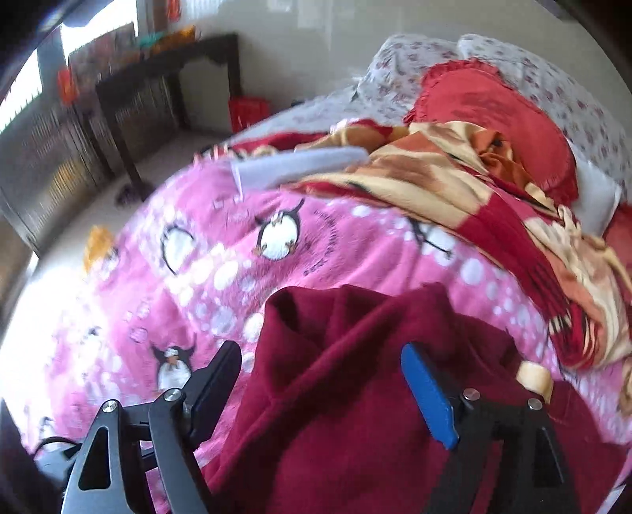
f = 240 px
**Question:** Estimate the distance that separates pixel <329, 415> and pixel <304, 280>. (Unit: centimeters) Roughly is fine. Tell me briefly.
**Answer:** In the real scene, pixel <329, 415> and pixel <304, 280> are separated by 9cm, point to point.

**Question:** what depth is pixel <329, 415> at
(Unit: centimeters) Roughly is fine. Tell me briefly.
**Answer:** The distance between the lens and pixel <329, 415> is 11cm.

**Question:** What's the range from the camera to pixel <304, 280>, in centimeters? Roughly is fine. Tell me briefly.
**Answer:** Relative to the camera, pixel <304, 280> sits at a depth of 16cm.

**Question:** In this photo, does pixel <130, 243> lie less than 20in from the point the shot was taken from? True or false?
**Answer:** true

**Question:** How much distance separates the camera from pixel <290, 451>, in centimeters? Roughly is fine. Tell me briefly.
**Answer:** Pixel <290, 451> appears at a camera distance of 11cm.

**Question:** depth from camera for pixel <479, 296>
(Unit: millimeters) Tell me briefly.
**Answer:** Along the camera's viewing axis, pixel <479, 296> is 147mm out.

